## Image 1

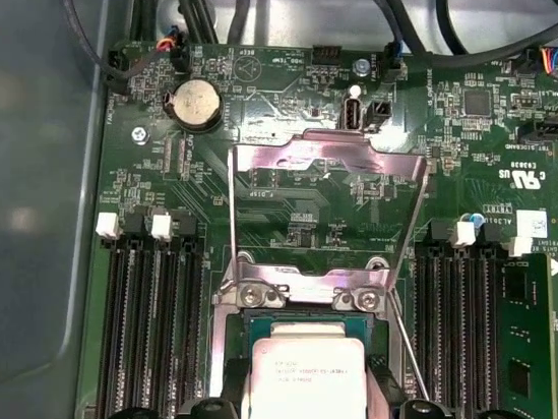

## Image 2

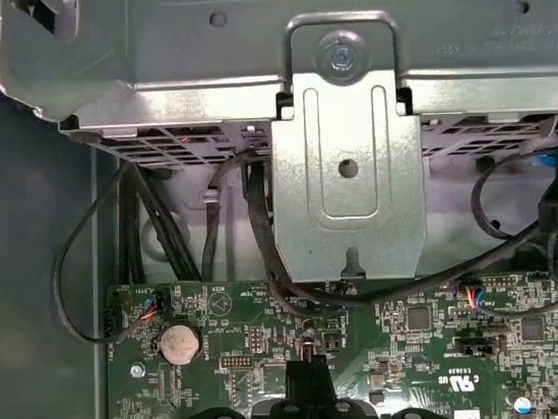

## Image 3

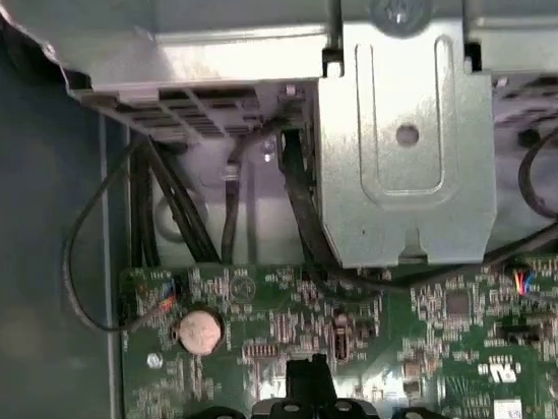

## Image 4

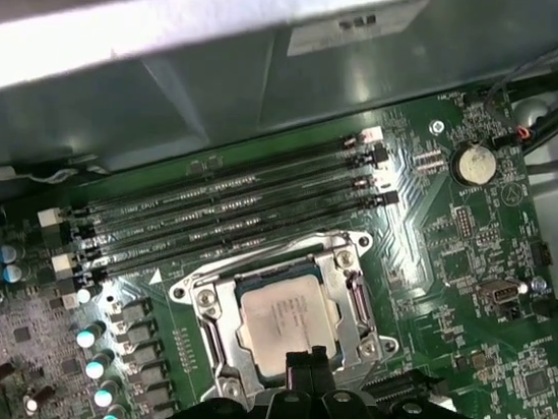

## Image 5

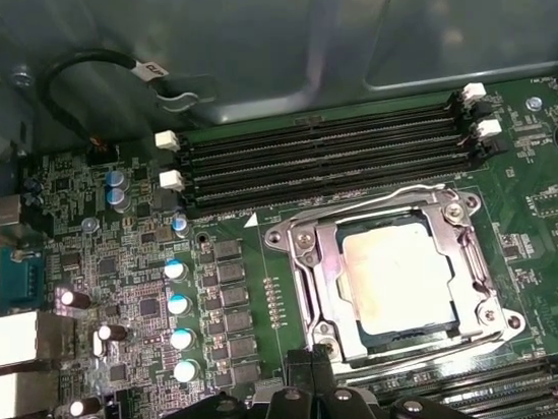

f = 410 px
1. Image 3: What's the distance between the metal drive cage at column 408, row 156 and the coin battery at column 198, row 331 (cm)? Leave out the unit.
12.9
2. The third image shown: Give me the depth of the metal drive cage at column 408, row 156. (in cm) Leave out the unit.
11.0
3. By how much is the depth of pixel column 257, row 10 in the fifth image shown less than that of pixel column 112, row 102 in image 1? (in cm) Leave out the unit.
3.0
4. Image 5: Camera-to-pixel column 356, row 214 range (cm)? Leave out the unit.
18.3
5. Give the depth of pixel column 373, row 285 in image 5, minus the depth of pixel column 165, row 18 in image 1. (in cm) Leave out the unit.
-3.0
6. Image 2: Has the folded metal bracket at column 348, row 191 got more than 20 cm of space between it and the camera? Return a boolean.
False
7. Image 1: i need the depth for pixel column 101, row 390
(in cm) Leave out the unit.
15.7
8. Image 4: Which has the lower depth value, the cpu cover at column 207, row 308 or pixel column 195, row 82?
pixel column 195, row 82
